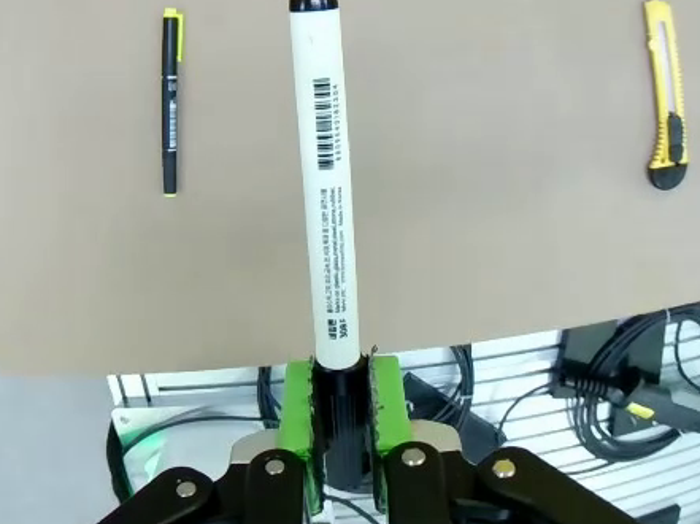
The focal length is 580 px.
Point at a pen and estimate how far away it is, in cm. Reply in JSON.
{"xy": [170, 18], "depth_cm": 37.4}
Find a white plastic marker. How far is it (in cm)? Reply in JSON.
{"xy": [315, 26], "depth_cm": 10.3}
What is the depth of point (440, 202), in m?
0.405
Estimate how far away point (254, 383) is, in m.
0.600
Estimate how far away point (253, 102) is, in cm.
39.4
